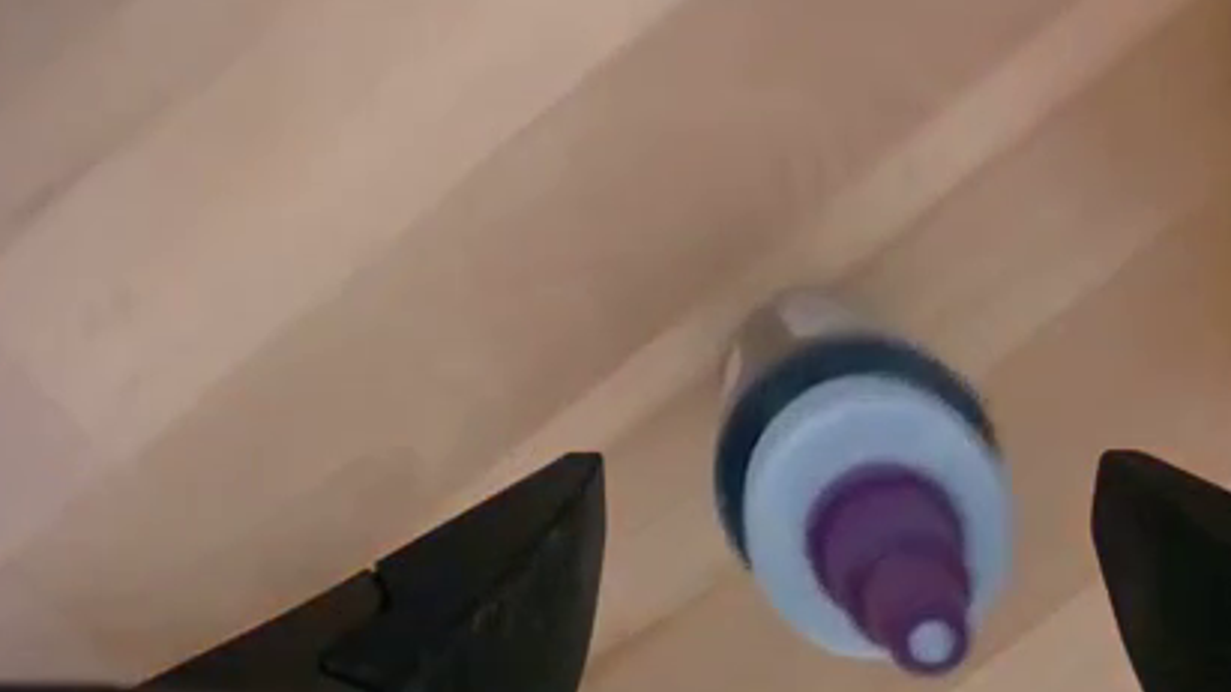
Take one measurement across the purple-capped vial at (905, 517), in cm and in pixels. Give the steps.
Actual size: about 3.7 cm
Opposite edges: (725, 414), (1005, 574)
Size in the image = sqrt((1005 - 725)^2 + (574 - 414)^2) = 322 px
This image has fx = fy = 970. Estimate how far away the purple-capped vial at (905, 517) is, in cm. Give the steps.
Distance from the camera = focal length * actual size / size in the image = 970 * 3.7 / 322 = 11.1 cm
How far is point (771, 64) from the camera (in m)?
0.183
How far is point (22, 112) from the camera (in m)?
0.182
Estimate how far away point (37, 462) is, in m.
0.190
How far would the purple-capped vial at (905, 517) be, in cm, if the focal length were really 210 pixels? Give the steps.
Distance from the camera = focal length * actual size / size in the image = 210 * 3.7 / 322 = 2.4 cm
